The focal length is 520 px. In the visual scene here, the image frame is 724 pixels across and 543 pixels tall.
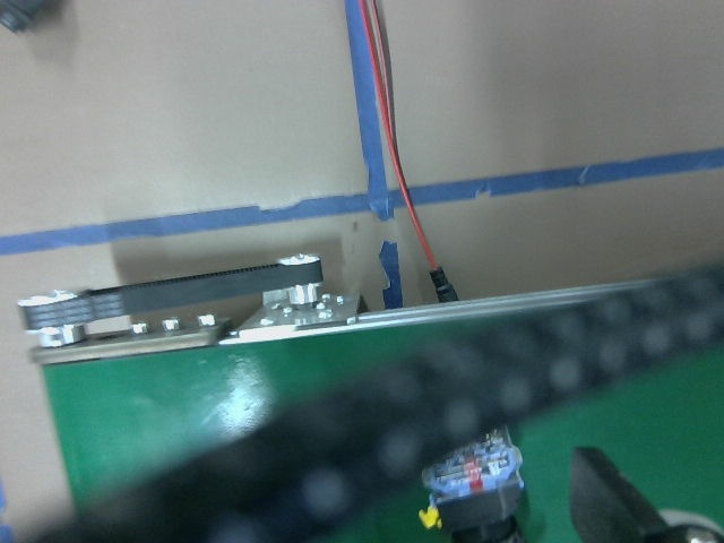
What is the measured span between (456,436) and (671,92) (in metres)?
0.209

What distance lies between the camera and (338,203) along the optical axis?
27.1 cm

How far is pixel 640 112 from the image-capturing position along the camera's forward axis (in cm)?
26.3

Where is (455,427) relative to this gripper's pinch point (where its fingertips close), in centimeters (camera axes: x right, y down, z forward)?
(1.7, -0.7, 1.4)

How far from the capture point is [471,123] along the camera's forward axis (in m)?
0.265

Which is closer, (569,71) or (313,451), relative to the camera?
(313,451)

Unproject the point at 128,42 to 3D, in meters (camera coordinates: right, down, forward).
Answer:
(-0.117, -0.115, 0.259)

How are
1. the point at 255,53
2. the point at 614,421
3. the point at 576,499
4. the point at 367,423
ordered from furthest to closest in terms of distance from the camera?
the point at 255,53, the point at 614,421, the point at 367,423, the point at 576,499

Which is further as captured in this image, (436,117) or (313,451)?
(436,117)

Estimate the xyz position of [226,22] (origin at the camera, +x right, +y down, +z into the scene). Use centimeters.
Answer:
(-6.8, -12.4, 25.8)

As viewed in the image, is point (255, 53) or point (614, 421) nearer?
point (614, 421)

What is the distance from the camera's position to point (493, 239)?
0.273 metres

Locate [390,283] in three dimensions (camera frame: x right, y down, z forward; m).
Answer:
(0.014, 0.005, 0.277)

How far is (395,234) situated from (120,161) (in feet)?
0.480

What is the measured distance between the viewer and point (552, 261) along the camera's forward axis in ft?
0.903

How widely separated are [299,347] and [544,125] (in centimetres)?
16.6

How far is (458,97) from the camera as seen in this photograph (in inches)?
10.34

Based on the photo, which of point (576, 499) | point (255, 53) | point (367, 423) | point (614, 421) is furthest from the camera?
point (255, 53)

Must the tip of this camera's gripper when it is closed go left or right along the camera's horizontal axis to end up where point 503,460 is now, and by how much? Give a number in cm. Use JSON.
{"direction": "right", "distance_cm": 4.3}

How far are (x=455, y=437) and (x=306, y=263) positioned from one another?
0.102 m

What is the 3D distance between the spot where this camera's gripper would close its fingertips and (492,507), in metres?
0.072

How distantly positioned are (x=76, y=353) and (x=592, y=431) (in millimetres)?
214

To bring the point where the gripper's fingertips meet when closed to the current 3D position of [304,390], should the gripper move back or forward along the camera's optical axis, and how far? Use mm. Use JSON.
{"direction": "forward", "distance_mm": 54}

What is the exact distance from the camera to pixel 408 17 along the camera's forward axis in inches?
10.11

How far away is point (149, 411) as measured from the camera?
0.708 ft

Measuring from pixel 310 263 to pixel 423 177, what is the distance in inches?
3.07

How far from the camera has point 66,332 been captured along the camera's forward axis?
0.215 meters
